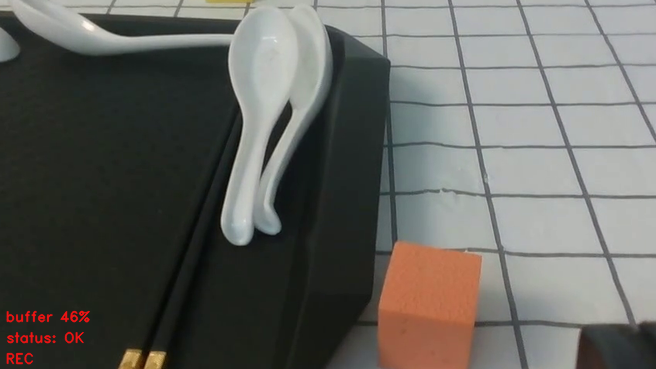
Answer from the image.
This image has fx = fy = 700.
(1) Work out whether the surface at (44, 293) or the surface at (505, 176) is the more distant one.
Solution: the surface at (505, 176)
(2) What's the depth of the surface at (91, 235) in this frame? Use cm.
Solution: approx. 31.5 centimetres
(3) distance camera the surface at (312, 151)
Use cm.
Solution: approx. 35.2 centimetres
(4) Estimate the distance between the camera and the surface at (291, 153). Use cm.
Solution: approx. 33.4 centimetres
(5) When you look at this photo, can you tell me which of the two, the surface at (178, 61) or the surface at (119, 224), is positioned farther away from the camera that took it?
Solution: the surface at (178, 61)
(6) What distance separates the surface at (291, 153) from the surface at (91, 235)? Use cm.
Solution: approx. 9.7 centimetres
